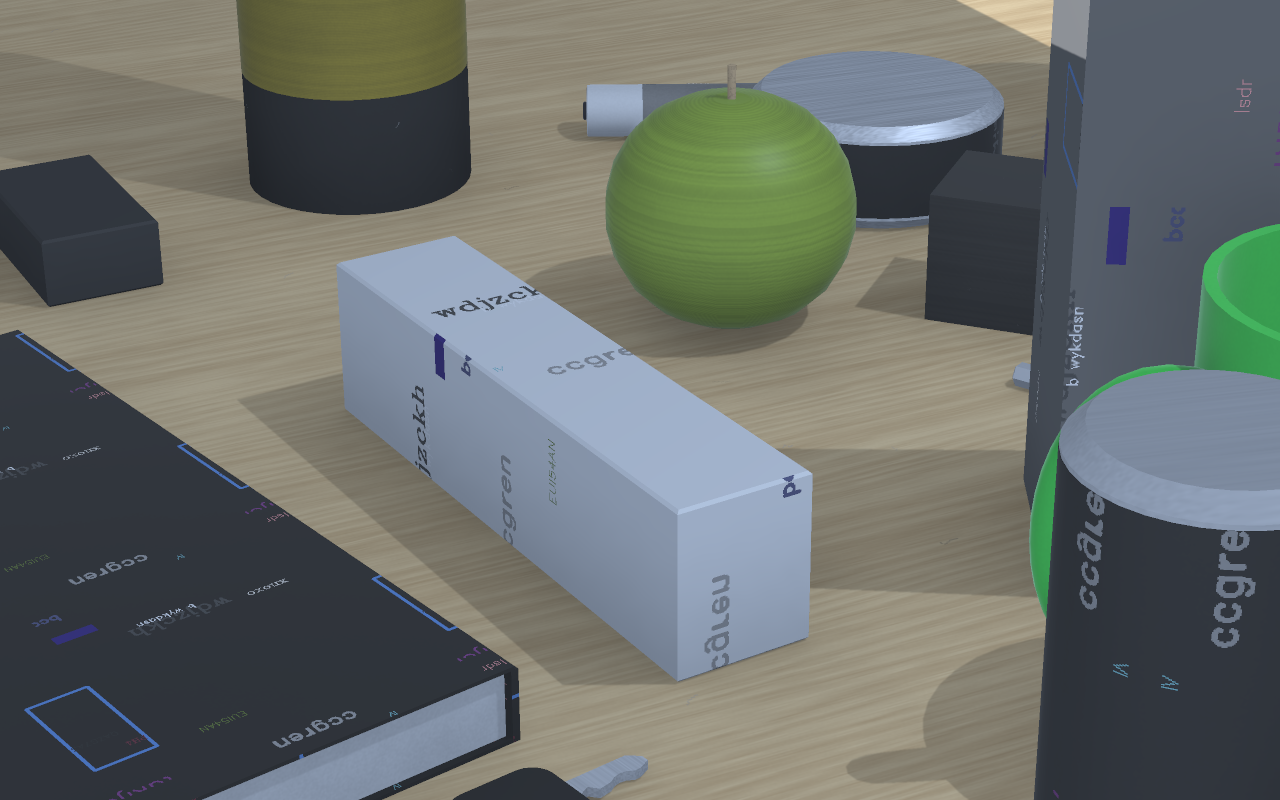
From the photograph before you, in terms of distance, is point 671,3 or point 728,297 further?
point 671,3

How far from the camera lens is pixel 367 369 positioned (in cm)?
73.5

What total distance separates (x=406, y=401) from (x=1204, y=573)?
0.332m

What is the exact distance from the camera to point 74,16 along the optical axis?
108.6 centimetres

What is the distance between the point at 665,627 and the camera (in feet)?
2.042

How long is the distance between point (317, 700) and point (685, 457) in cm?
10.6

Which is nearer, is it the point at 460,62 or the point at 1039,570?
the point at 1039,570

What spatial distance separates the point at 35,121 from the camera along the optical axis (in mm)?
974

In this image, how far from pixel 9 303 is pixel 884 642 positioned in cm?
32.5

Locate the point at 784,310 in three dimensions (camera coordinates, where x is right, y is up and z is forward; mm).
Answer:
(42, 26, 786)

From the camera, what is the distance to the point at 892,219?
871mm

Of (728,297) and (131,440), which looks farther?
(728,297)

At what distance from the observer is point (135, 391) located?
76.8cm

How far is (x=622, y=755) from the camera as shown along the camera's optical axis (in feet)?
1.959

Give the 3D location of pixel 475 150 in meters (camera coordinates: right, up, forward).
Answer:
(-0.058, 0.088, 0.944)

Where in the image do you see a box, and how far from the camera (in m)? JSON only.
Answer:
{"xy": [580, 455], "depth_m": 0.638}

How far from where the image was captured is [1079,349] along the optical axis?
630mm

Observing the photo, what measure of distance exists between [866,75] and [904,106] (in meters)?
0.033
